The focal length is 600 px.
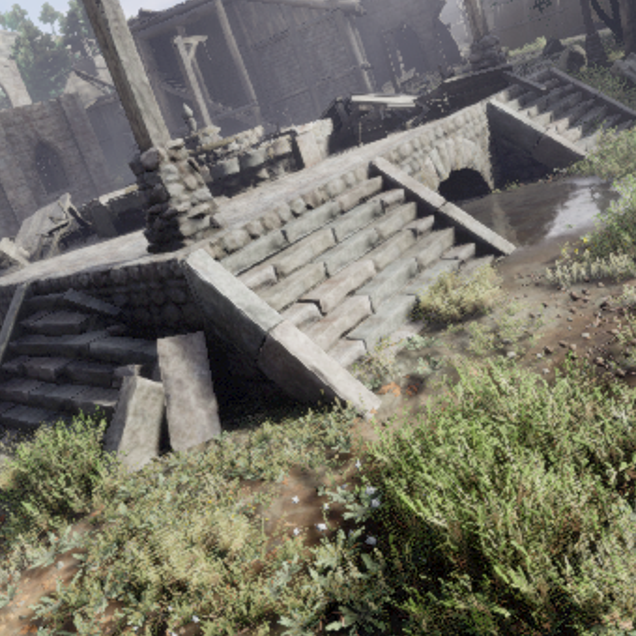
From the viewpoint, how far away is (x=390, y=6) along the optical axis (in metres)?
40.0

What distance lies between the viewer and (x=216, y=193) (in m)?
11.2

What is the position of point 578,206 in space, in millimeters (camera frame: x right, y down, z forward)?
(3768, -1669, 8955)

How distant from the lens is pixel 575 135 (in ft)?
39.2

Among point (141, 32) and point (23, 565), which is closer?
point (23, 565)

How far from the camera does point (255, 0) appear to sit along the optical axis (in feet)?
94.4

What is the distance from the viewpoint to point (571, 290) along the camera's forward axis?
20.9 ft

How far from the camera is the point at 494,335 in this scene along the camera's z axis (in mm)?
5945

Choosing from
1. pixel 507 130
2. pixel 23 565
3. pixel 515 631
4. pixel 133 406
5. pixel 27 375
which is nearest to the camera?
pixel 515 631

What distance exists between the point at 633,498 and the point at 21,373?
7.07 meters

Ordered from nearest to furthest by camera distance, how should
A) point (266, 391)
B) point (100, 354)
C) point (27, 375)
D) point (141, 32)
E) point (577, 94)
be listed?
point (266, 391)
point (100, 354)
point (27, 375)
point (577, 94)
point (141, 32)

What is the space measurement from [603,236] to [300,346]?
157 inches

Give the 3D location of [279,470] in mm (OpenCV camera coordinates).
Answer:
(-327, 1194, 4919)

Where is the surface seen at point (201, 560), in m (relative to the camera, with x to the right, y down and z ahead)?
(-0.78, 1.56, 4.03)

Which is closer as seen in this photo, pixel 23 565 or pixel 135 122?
pixel 23 565

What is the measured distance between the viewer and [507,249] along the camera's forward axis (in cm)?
805

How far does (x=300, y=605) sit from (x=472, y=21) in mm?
13636

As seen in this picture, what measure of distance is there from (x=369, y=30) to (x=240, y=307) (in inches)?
1624

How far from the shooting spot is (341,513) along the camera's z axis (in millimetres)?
4358

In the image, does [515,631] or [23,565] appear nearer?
[515,631]

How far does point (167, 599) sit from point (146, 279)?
3496 millimetres

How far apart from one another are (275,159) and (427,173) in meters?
3.29

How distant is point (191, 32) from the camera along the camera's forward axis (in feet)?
98.5
